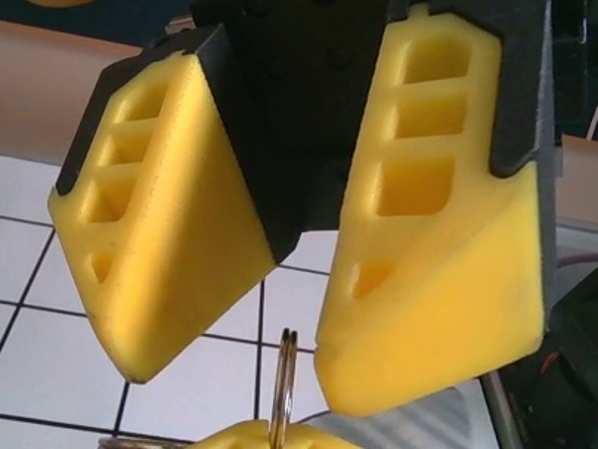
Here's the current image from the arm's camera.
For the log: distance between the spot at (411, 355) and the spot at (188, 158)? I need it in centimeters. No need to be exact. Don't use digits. six centimetres
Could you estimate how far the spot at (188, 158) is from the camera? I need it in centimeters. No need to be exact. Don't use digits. eleven centimetres
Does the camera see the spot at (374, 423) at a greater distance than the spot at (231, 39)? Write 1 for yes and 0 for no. 1
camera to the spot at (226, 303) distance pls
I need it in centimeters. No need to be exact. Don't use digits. thirteen centimetres
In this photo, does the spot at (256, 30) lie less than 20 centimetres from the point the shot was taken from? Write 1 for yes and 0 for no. 1
